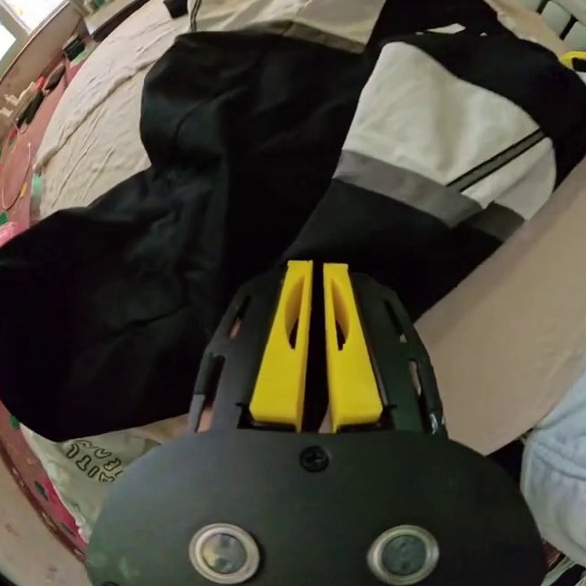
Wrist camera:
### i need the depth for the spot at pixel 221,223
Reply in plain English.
The spot at pixel 221,223 lies at roughly 0.202 meters from the camera.

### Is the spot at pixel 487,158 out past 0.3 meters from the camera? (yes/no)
No

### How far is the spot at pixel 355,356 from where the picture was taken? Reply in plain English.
From the lens, the spot at pixel 355,356 is about 0.077 meters away.

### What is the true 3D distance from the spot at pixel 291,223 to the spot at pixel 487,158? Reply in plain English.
In the real scene, the spot at pixel 291,223 and the spot at pixel 487,158 are separated by 0.191 meters, point to point.

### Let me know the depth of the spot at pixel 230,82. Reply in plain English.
In this image, the depth of the spot at pixel 230,82 is roughly 0.225 meters.

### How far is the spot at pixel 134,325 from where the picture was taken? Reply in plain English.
The spot at pixel 134,325 lies at roughly 0.213 meters from the camera.

